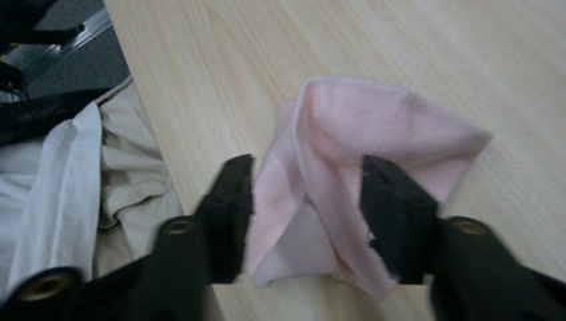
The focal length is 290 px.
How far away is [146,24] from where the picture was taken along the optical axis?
0.198 metres

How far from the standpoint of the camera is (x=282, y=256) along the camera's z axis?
122 millimetres

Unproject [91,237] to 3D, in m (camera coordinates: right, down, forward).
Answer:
(-0.140, 0.056, 0.210)

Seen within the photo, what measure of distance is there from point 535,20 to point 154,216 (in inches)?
9.71

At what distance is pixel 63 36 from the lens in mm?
1074

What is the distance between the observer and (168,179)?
217 mm

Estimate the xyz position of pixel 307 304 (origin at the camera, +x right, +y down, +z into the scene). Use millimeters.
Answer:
(11, 65, 131)

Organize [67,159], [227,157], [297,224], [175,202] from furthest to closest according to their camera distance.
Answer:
1. [67,159]
2. [175,202]
3. [227,157]
4. [297,224]

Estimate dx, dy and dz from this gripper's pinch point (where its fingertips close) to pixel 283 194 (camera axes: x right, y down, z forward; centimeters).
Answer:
(-0.8, 0.7, 0.6)

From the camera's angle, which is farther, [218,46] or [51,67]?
[51,67]

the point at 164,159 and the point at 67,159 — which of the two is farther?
the point at 67,159

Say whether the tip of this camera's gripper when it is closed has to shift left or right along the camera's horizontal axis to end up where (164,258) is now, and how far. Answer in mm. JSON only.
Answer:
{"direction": "left", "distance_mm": 33}

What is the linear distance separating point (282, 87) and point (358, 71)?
0.134ft

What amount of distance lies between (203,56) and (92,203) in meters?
0.141

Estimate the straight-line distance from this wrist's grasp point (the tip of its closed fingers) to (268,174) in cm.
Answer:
1.6

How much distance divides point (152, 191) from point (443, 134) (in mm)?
196

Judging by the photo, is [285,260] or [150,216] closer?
[285,260]

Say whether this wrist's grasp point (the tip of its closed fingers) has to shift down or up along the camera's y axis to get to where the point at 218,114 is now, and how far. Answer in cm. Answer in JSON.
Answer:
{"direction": "up", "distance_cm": 3.3}

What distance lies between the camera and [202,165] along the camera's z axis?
0.162m

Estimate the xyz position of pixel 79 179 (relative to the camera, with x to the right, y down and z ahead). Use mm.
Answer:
(-159, 15, 226)

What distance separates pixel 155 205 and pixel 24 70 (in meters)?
1.377

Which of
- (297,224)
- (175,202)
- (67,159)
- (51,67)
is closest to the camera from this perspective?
(297,224)

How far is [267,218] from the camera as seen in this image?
12.0 centimetres

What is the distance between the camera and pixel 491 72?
5.17 inches

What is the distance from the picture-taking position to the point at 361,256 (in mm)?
113

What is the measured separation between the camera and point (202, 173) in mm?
161
